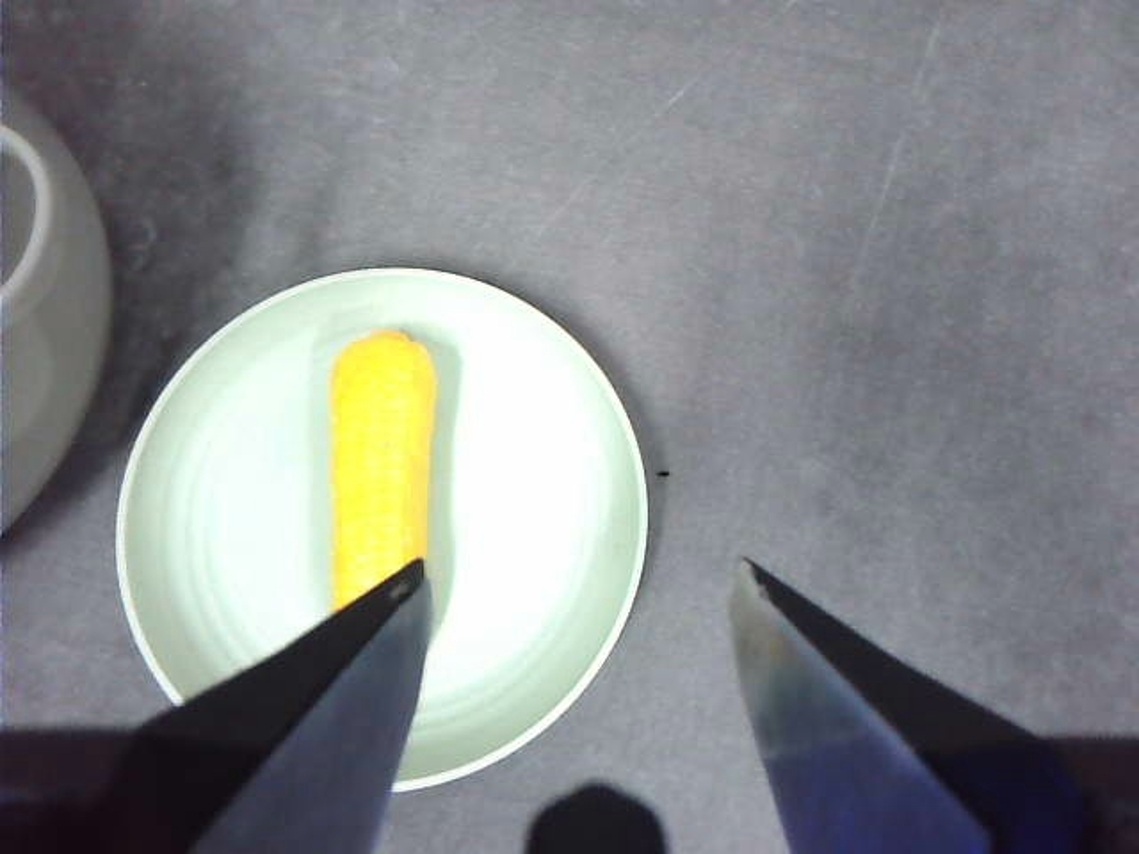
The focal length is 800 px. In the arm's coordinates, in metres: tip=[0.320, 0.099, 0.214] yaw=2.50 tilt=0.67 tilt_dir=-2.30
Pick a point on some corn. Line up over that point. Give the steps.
Corn: at (381, 374)
Where the gripper would land: (544, 630)
Gap right in the picture: about -0.067 m
Gap up in the picture: about 0.093 m
Picture right, in the arm's axes = (cos(yaw), sin(yaw)) = (cos(2.50), sin(2.50)) = (-0.801, 0.598)
Picture up, in the arm's axes = (-sin(yaw), cos(yaw)) = (-0.598, -0.801)
Move = gap right * picture right + gap up * picture up = -0.067 * (-0.801, 0.598) + 0.093 * (-0.598, -0.801) = (-0.002, -0.115) m
Goal = tip + move = (0.320, 0.099) + (-0.002, -0.115) = (0.318, -0.016) m
Distance to move = sqrt((-0.002)^2 + (-0.115)^2) = 0.115 m
Lined up before the move (within 0.02 m)? 0.115 >= 0.02, so no
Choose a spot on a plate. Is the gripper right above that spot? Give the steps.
Plate: at (540, 497)
Where the gripper would land: (544, 630)
Gap right in the picture: about -0.004 m
Gap up in the picture: about 0.053 m
Picture right, in the arm's axes = (cos(yaw), sin(yaw)) = (cos(2.50), sin(2.50)) = (-0.801, 0.598)
Picture up, in the arm's axes = (-sin(yaw), cos(yaw)) = (-0.598, -0.801)
Move = gap right * picture right + gap up * picture up = -0.004 * (-0.801, 0.598) + 0.053 * (-0.598, -0.801) = (-0.028, -0.045) m
Goal = tip + move = (0.320, 0.099) + (-0.028, -0.045) = (0.292, 0.054) m
Distance to move = sqrt((-0.028)^2 + (-0.045)^2) = 0.053 m
Lined up (within 0.02 m)? 0.053 >= 0.02, so no
